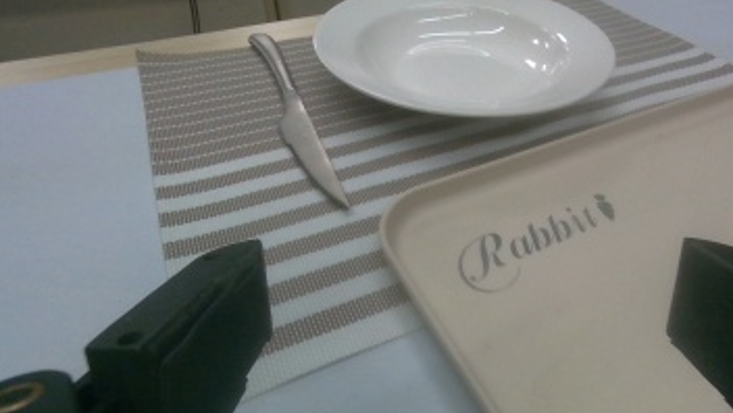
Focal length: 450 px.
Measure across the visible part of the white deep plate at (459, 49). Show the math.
Real size ≈ 20.2 cm
Edges: (317, 50), (613, 50)
Size in the image = 613 - 317 = 296 px
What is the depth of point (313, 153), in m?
0.270
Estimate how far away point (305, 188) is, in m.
0.252
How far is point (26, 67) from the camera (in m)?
0.373
